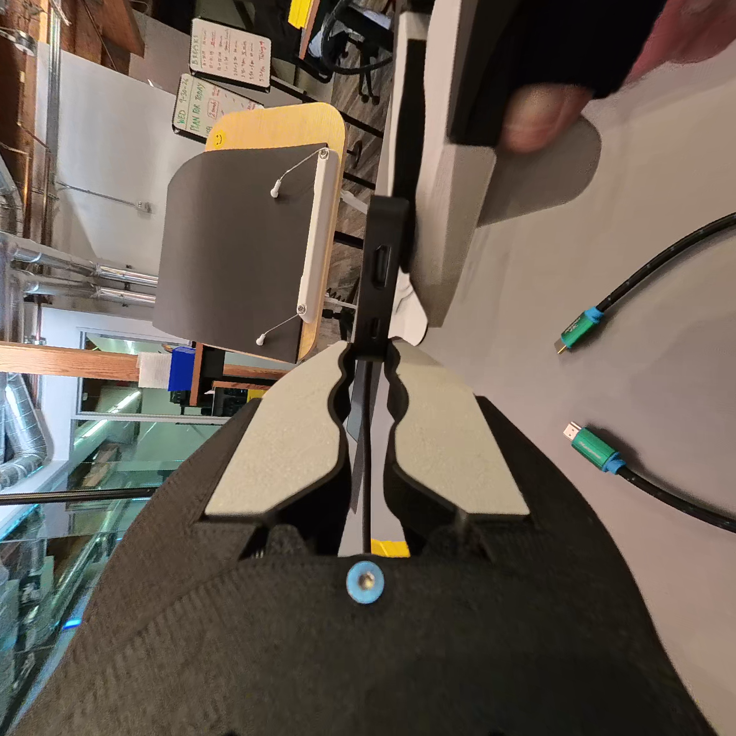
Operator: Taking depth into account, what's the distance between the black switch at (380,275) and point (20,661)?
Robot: 6.17m
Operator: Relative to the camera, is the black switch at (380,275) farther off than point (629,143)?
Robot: nope
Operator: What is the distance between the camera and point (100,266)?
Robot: 3.50m
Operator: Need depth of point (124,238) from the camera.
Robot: 3.74m
